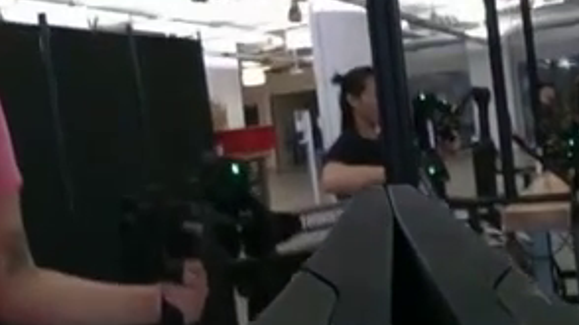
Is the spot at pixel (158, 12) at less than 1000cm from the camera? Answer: yep
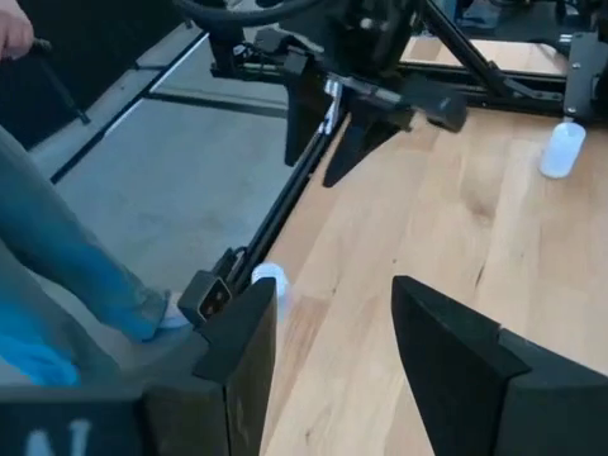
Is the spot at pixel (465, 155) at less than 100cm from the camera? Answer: yep
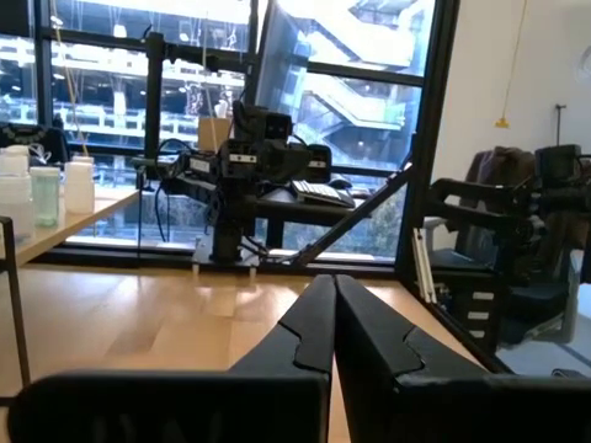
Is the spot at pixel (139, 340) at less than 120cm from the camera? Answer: yep
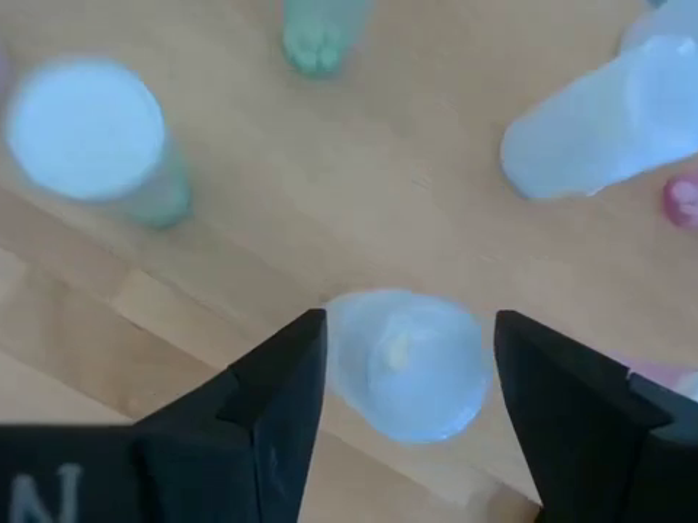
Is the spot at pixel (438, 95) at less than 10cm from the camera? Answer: nope
